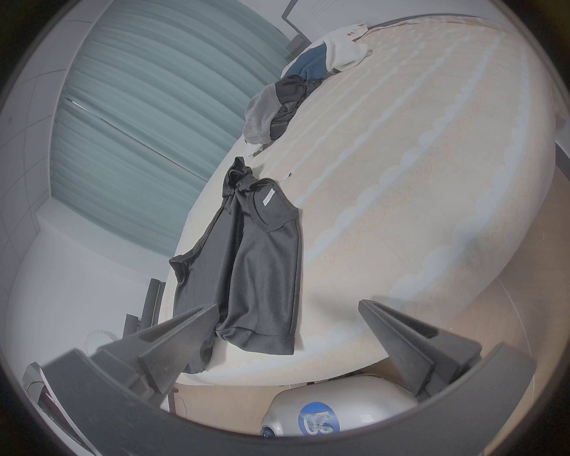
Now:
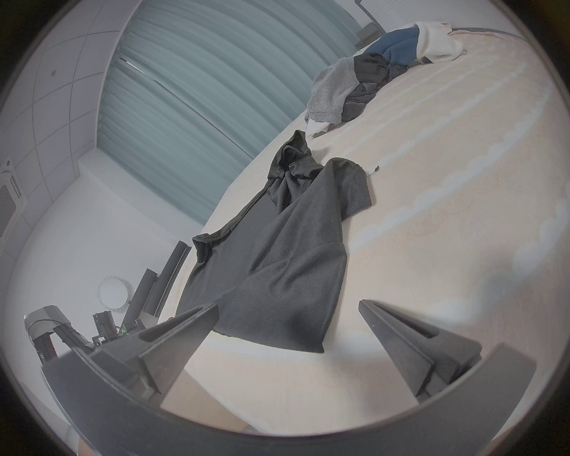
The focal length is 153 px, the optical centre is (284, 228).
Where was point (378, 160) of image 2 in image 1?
[291, 168]
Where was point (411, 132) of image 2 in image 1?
[311, 143]
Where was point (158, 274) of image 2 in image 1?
[140, 317]
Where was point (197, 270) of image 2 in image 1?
[180, 288]
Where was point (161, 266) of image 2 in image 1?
[140, 309]
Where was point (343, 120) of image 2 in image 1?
[272, 139]
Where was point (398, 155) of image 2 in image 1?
[302, 162]
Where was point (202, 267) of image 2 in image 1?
[183, 285]
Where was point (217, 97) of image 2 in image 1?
[163, 127]
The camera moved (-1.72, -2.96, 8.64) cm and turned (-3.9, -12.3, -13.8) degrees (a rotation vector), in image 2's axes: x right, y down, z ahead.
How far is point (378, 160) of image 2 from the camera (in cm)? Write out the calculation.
Match in image 1: (291, 168)
Lens distortion: too large to triangulate
Depth: about 15.1 cm
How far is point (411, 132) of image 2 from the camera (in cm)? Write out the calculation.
Match in image 1: (311, 143)
Lens distortion: too large to triangulate
Depth: about 12.9 cm
